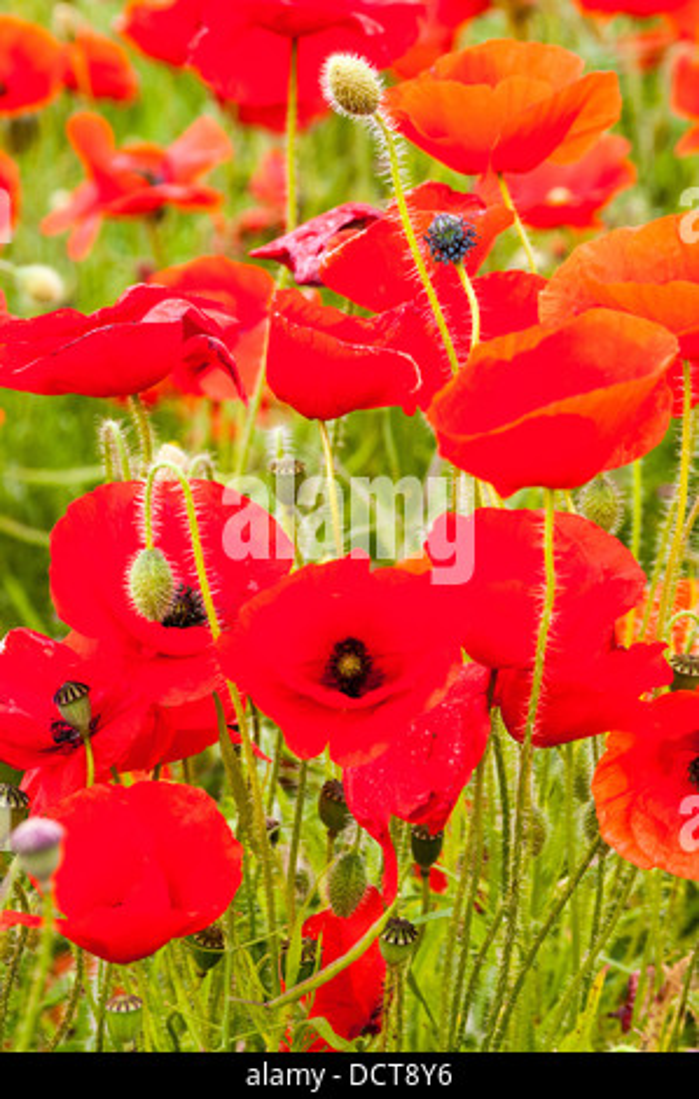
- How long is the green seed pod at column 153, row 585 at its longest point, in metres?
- 0.020 metres
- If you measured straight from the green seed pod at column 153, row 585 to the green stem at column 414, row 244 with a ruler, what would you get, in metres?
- 0.125 metres
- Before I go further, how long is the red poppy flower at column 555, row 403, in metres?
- 0.066 metres
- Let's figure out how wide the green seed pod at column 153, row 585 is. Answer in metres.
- 0.013 metres
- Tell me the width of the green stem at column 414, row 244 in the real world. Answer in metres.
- 0.003 metres
